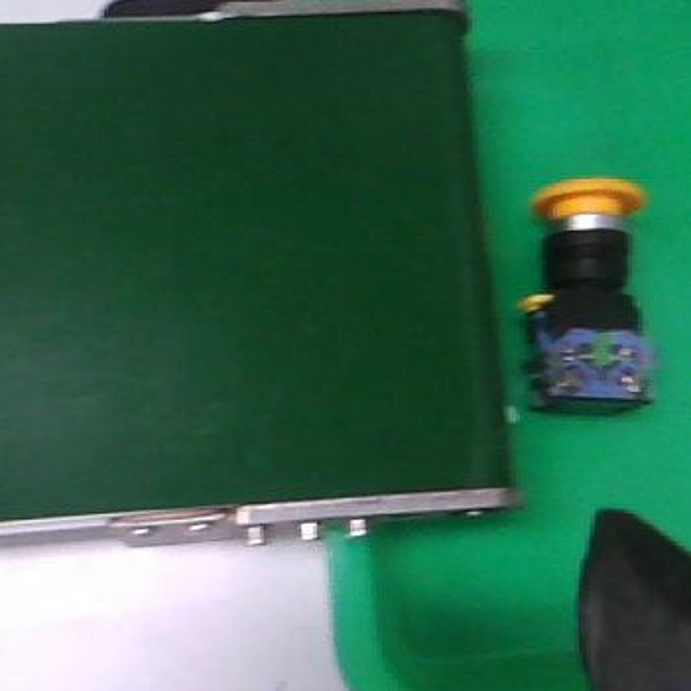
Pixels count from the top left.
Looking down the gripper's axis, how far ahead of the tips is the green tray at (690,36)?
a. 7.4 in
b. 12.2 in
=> b.
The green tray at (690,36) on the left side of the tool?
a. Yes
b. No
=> b.
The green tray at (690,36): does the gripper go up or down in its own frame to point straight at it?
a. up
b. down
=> a.
